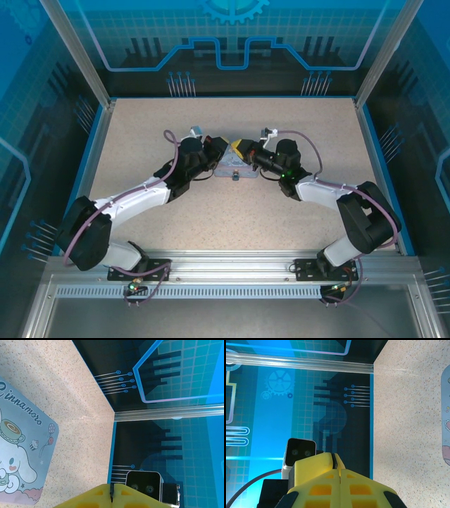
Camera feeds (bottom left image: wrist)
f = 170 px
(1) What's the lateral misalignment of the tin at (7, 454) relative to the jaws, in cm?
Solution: left: 12.2 centimeters
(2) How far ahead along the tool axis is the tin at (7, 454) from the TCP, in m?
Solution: 0.090 meters
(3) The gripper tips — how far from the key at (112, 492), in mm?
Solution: 16 millimeters
